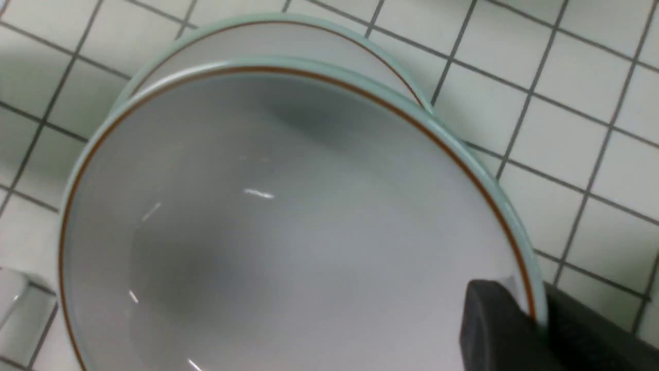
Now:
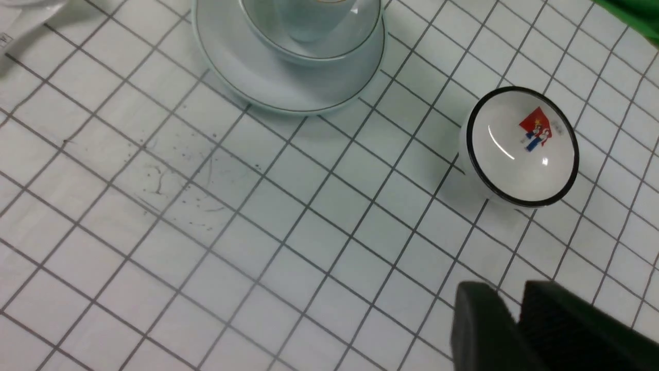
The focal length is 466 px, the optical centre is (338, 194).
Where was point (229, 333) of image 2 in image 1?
out of view
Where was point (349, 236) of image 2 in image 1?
out of view
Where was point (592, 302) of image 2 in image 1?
out of view
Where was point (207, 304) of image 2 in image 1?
out of view
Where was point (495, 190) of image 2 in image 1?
out of view
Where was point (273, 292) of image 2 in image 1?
out of view
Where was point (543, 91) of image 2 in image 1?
out of view
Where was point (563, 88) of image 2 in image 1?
out of view
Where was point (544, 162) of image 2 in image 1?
out of view
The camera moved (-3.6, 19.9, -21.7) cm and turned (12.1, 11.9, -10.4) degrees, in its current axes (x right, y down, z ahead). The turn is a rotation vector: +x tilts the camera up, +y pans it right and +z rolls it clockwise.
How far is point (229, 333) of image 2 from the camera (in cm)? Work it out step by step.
Match in image 1: out of view, so can't triangulate
Depth by eye ~ 37.8 cm
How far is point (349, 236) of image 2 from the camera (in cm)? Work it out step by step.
Match in image 1: out of view, so can't triangulate
Depth by eye ~ 42.3 cm
